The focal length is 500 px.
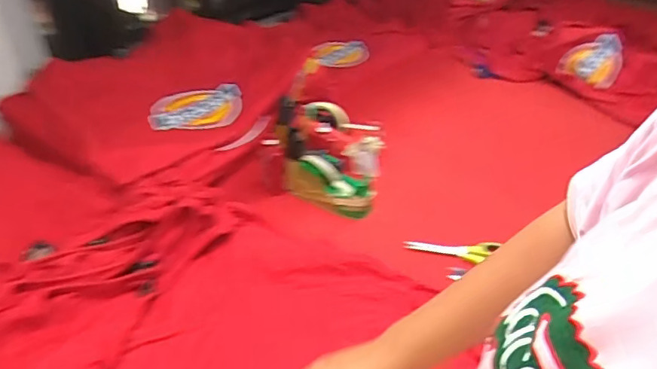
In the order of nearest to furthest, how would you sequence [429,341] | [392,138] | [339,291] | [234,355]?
[429,341], [234,355], [339,291], [392,138]

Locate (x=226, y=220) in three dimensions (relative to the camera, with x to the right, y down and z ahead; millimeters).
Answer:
(-168, 59, 818)

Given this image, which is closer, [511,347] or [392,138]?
[511,347]

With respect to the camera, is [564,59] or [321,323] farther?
[564,59]

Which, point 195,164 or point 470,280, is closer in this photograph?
point 470,280

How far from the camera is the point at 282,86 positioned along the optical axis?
1.23 meters

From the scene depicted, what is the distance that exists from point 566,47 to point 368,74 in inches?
22.76

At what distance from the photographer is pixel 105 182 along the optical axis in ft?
2.62

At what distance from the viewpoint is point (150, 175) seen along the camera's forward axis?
2.656 ft

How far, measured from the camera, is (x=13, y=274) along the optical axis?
2.121ft

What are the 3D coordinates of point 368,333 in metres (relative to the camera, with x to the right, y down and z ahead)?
(0.056, 0.213, 0.707)

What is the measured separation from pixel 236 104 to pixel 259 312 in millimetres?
455

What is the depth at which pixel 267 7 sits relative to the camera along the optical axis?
226.4 cm

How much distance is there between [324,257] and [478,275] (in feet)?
1.10

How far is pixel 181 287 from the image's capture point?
2.371ft

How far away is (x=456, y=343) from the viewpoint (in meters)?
0.49

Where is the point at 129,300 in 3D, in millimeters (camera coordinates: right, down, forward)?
(-284, 165, 709)

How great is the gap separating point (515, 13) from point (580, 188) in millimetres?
1402

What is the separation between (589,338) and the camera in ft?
0.81

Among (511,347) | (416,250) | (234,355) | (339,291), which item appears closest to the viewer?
(511,347)

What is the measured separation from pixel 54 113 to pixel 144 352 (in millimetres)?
512

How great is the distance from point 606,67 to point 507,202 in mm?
459

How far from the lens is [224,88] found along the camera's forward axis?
1092mm
